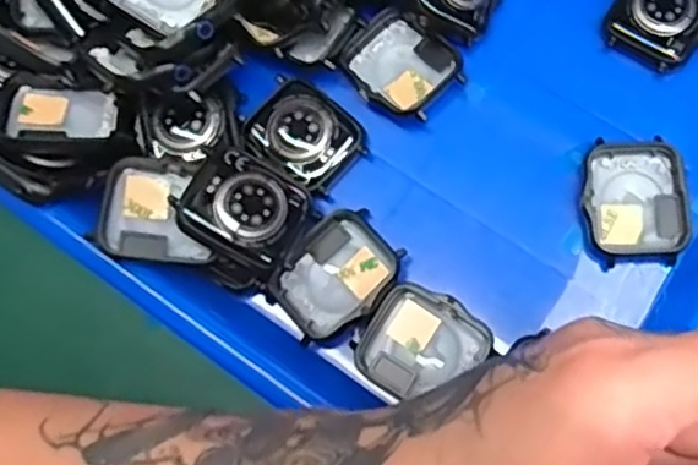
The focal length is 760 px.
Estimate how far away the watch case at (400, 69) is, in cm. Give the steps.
Opposite edges: (368, 25), (435, 98)
Actual size ~ 4.0 cm
Size in pixels = sqrt((435 - 368)**2 + (98 - 25)**2) = 99 px
Distance from the camera = focal length * actual size / size in pixels = 760 * 4.0 / 99 = 30.7 cm
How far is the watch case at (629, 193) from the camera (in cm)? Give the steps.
Opposite edges: (635, 142), (635, 258)
Actual size ~ 4.4 cm
Size in pixels = 258 - 142 = 116 px
Distance from the camera = focal length * actual size / size in pixels = 760 * 4.4 / 116 = 28.8 cm
